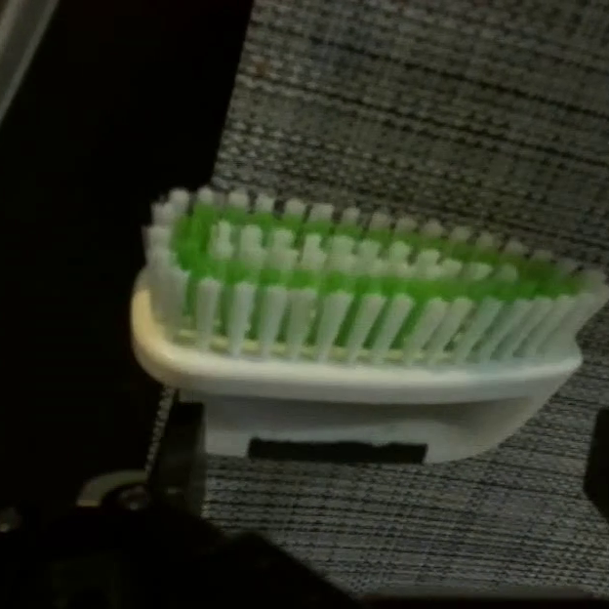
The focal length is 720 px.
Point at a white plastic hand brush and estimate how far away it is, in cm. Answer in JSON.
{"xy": [378, 320], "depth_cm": 14.6}
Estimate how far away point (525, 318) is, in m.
0.15
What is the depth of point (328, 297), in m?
0.14
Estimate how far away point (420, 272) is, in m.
0.15
